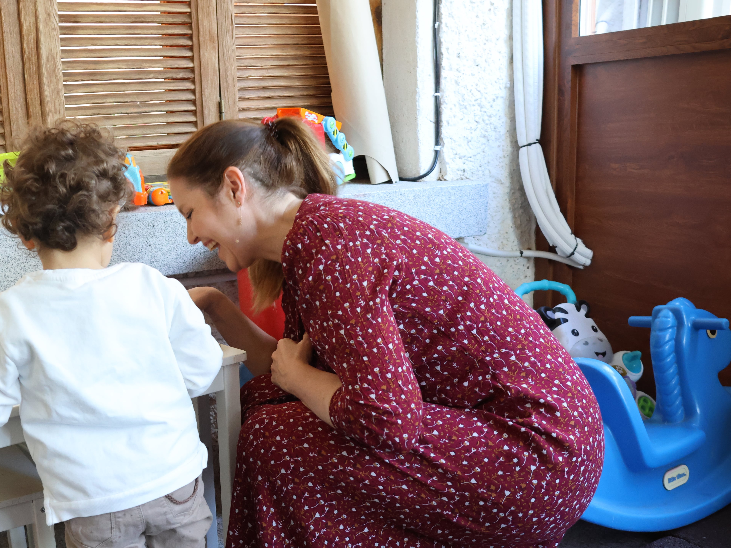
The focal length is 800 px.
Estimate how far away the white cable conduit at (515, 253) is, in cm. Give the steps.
Edges: (463, 246), (574, 261)
Physical size ≈ 33.3 cm
Apparent size = √((574 - 463)² + (261 - 246)²) = 112 px
Distance = focal length × physical size / apparent size = 800 × 33.3 / 112 = 237.9 cm
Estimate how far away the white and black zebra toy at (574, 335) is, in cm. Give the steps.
Edges: (564, 303), (606, 363)
Physical size ≈ 18.9 cm
Apparent size = √((606 - 564)² + (363 - 303)²) = 73 px
Distance = focal length × physical size / apparent size = 800 × 18.9 / 73 = 207.1 cm
